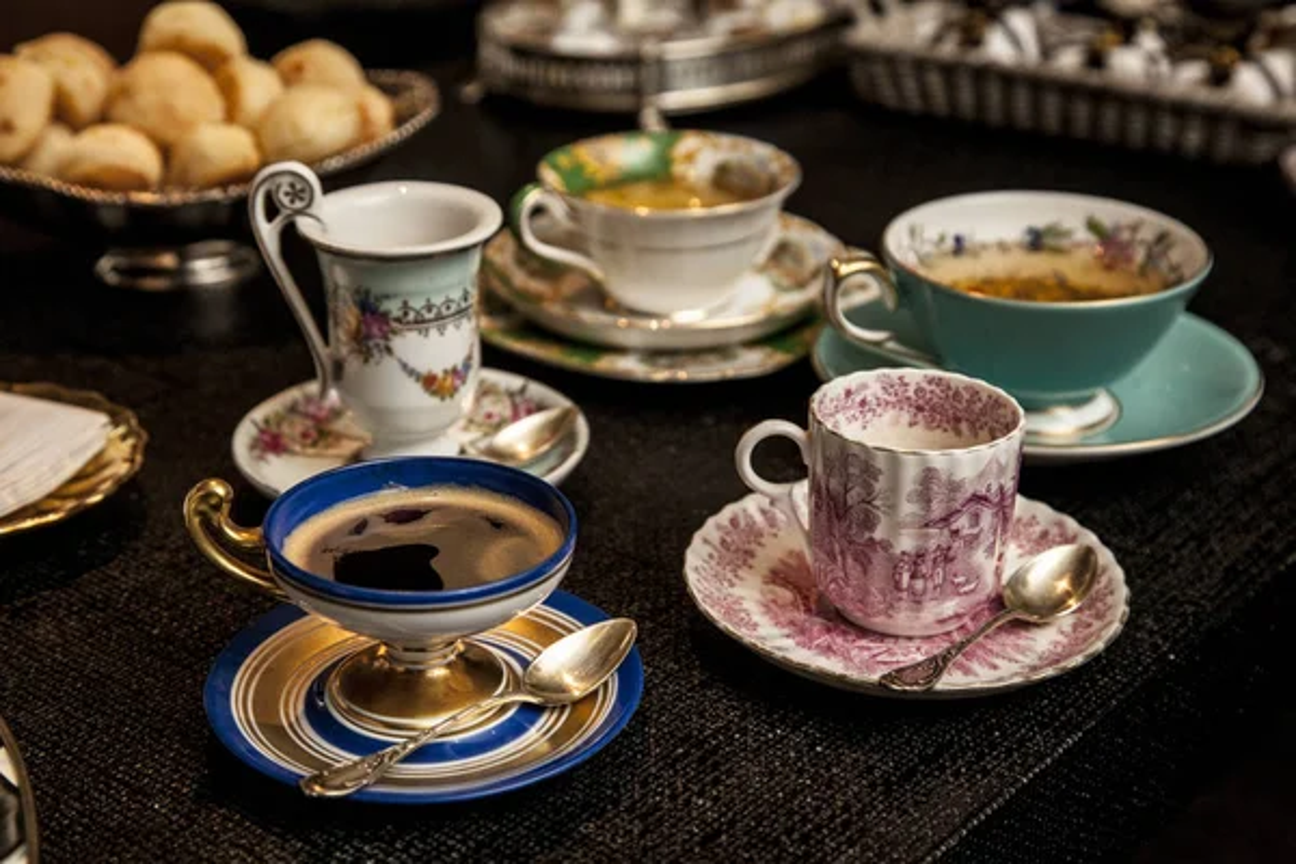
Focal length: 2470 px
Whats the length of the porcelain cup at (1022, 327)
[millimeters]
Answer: 123
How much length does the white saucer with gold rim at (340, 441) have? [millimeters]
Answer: 116
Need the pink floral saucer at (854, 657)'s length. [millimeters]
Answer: 122
